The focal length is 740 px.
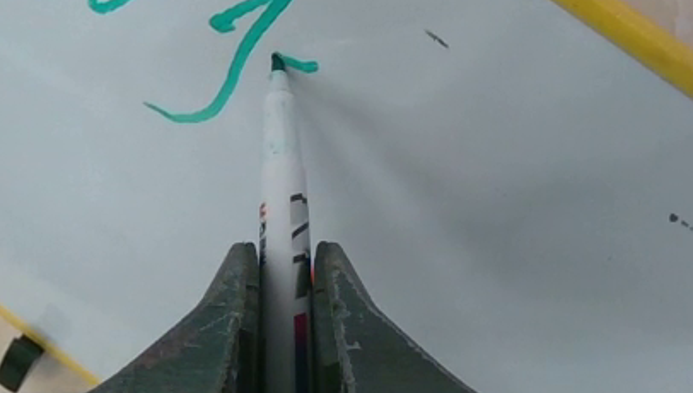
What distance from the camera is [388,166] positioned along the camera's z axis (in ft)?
0.61

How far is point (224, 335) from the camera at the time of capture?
0.09 metres

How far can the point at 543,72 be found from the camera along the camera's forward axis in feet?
0.50

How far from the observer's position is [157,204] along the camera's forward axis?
0.24 meters

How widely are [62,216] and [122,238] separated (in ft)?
0.09

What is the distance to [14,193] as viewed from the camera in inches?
10.66

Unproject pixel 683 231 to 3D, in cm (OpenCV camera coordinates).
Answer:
(7.2, 0.7, 16.2)

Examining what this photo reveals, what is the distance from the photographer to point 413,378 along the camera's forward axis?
81 millimetres

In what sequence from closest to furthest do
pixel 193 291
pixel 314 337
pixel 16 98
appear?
pixel 314 337 → pixel 16 98 → pixel 193 291

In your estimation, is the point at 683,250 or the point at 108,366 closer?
the point at 683,250

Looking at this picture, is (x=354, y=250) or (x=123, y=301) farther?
(x=123, y=301)

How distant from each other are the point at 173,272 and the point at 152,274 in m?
0.01

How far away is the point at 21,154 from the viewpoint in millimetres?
253

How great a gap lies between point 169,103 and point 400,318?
0.299 feet

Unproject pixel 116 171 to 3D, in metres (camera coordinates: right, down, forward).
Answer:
(-0.074, -0.008, 0.235)

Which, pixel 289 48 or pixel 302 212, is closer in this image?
pixel 302 212

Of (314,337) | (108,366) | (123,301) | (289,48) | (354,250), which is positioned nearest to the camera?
(314,337)

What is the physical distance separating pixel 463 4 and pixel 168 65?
0.09 meters

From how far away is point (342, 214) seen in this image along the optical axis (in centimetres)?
20.3

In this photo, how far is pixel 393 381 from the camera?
0.08 meters

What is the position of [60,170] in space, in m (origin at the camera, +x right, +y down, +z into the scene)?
(-0.098, -0.009, 0.248)

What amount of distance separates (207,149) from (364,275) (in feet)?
0.19

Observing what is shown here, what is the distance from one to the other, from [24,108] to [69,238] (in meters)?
0.06
